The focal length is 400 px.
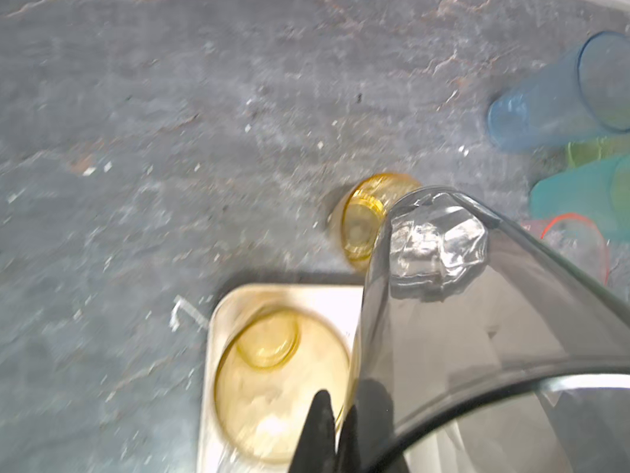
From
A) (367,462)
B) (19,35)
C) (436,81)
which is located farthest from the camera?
(436,81)

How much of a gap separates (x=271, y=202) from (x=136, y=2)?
8.29 inches

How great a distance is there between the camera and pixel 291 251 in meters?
0.39

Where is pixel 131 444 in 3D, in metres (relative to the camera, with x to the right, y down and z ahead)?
(-0.149, 0.158, 0.367)

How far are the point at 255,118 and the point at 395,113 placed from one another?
5.81 inches

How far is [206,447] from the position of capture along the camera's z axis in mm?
375

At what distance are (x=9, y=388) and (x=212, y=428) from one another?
15.9 cm

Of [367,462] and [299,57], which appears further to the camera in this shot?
[299,57]

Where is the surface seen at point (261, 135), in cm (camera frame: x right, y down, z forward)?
(-5.0, -9.3, 38.4)

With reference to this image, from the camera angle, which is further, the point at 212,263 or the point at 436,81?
the point at 436,81

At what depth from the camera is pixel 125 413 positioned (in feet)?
1.20

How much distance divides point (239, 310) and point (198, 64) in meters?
0.22

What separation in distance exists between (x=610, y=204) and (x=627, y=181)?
30 mm

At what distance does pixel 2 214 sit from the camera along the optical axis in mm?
346

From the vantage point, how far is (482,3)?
0.43 m

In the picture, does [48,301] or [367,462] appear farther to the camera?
[48,301]

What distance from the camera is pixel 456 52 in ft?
1.41

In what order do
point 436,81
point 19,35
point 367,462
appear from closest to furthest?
point 367,462 → point 19,35 → point 436,81

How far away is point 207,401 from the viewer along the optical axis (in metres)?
0.38

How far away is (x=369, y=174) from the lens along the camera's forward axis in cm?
40.7

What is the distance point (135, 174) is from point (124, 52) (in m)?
0.10

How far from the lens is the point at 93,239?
35.8 centimetres

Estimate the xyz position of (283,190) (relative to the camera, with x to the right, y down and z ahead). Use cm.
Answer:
(-2.9, -4.4, 38.9)
